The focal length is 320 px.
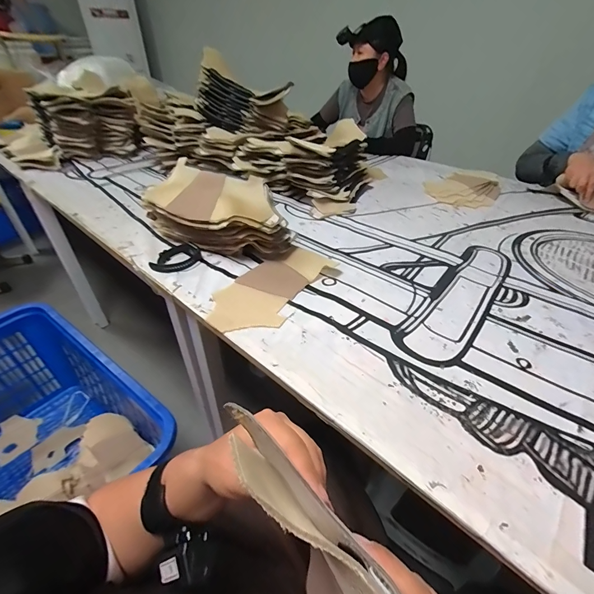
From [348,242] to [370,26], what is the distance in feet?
4.36

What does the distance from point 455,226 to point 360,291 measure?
0.45m

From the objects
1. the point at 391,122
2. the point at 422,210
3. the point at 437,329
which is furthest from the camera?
the point at 391,122

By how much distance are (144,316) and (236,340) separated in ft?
4.30

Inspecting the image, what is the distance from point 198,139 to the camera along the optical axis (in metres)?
1.14

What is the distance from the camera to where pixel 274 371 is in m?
0.47

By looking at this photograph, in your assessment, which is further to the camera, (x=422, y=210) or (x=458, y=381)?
(x=422, y=210)

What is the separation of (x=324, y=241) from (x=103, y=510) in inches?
24.97

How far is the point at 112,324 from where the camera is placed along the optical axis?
172.4 centimetres

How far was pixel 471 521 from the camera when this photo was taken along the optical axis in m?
0.32

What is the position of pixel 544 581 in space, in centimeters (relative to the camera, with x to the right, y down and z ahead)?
(22.6, 25.9, 29.0)

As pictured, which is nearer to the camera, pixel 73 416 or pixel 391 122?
pixel 73 416

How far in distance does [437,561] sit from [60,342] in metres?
1.46

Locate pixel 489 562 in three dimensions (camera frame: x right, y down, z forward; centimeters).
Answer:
(46.2, 63.8, 76.3)

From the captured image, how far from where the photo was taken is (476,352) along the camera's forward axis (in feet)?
1.67

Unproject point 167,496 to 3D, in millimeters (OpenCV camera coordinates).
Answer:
(-120, 186, 297)

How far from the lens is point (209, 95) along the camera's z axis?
3.577 ft

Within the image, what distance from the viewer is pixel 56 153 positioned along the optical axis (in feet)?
4.31

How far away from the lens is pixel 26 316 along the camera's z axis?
1164 millimetres

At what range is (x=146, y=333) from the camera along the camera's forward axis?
1643 mm

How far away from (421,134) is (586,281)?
1640 mm

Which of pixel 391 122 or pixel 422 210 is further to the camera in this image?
pixel 391 122

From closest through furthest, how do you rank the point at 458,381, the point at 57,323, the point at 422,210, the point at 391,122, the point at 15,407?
the point at 458,381, the point at 422,210, the point at 57,323, the point at 15,407, the point at 391,122
